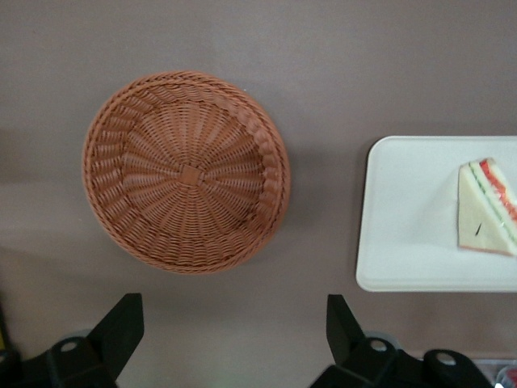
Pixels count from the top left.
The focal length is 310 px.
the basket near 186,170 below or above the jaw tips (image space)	above
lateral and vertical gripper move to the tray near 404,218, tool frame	right: 24.8 cm / down: 3.8 cm
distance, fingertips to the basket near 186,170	34.3 cm
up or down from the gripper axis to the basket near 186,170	up
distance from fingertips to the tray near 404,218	42.4 cm
